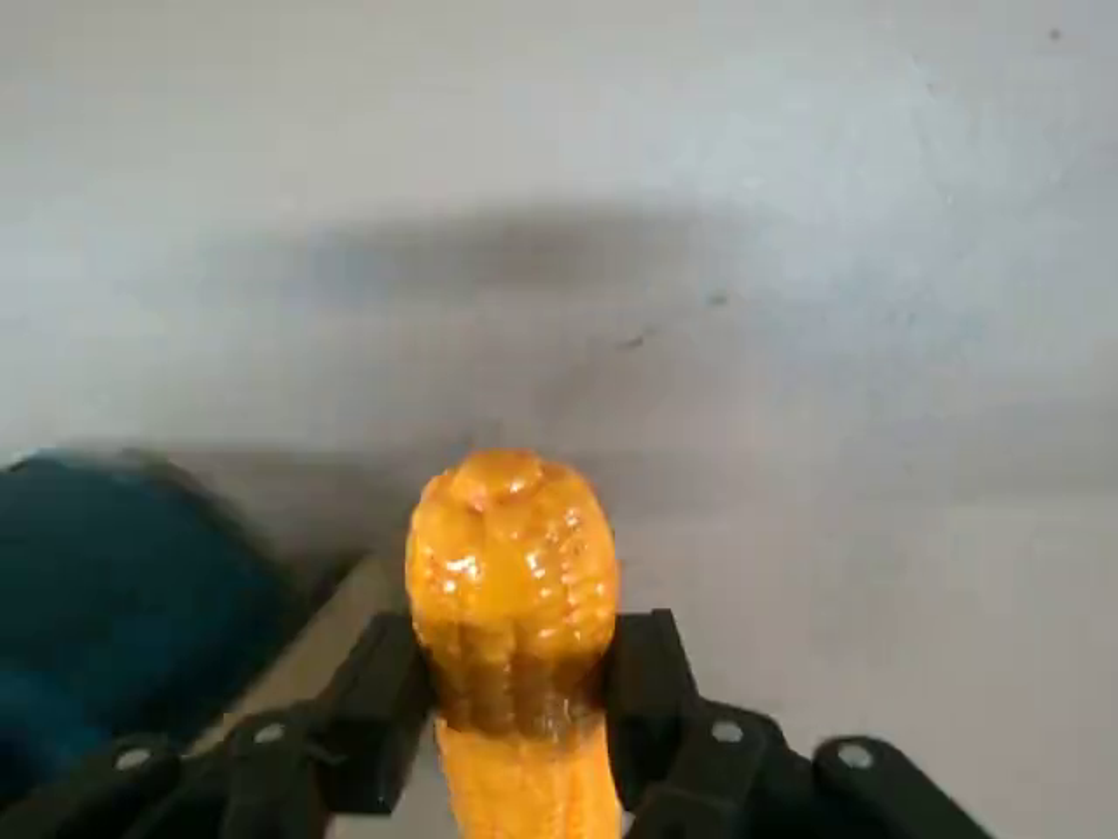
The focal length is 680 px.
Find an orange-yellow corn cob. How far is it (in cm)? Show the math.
Pixel: (510, 542)
Edges: (424, 645), (609, 644)
Size in pixels = √((609 - 424)² + (645 - 644)²) = 185 px
True size ≈ 3.4 cm
Depth = focal length × true size / size in pixels = 680 × 3.4 / 185 = 12.5 cm
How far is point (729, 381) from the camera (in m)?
0.27
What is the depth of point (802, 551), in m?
0.29
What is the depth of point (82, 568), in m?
0.24
